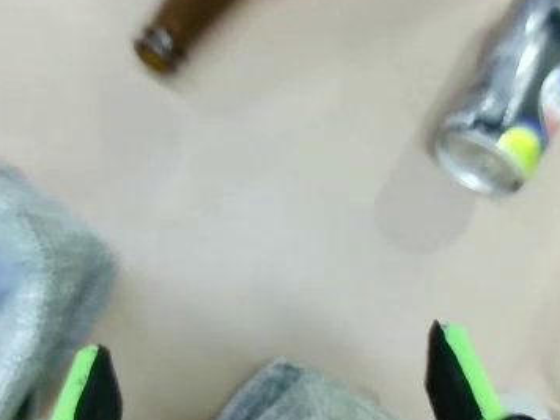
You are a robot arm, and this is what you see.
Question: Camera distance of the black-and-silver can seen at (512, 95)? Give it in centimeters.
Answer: 26.7 centimeters.

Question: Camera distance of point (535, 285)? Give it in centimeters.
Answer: 31.2 centimeters.

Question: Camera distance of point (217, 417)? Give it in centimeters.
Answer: 27.1 centimeters.

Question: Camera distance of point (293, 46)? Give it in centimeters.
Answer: 30.1 centimeters.

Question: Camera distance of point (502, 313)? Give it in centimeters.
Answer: 30.6 centimeters.

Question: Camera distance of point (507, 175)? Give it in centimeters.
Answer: 27.9 centimeters.

